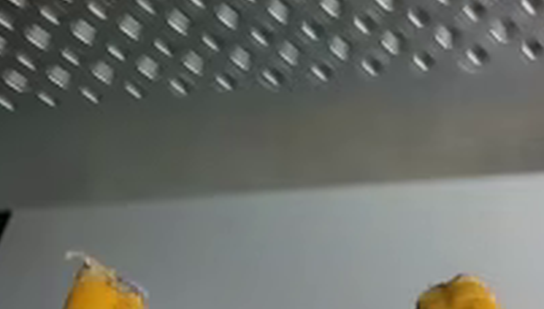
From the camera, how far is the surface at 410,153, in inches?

13.8 inches

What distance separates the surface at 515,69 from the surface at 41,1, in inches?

7.3 inches

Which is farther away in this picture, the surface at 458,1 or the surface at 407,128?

the surface at 407,128

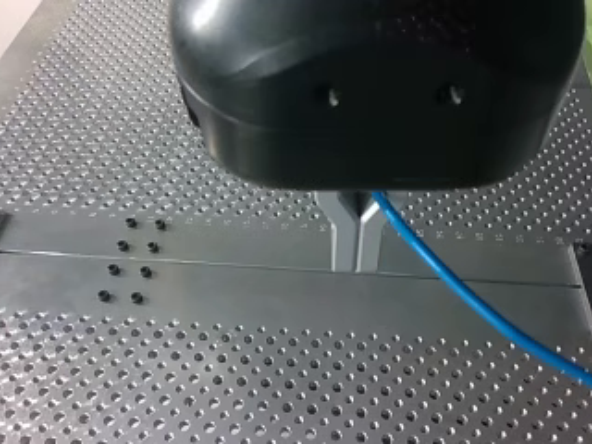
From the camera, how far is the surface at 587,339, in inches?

19.3 inches

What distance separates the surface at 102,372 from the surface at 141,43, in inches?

19.7 inches

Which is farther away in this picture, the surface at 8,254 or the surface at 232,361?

the surface at 8,254

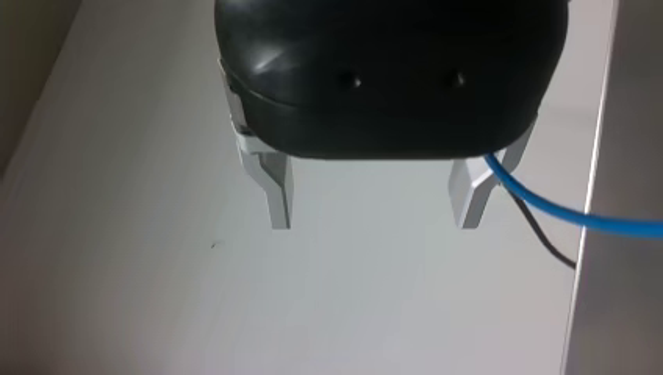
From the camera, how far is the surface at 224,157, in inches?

53.7 inches

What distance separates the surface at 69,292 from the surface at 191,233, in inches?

19.5 inches

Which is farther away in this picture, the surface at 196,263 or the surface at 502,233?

the surface at 196,263

